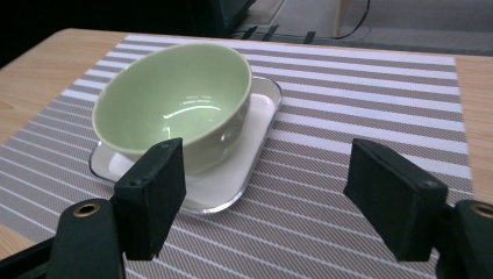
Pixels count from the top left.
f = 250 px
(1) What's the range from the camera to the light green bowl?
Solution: About 0.266 metres
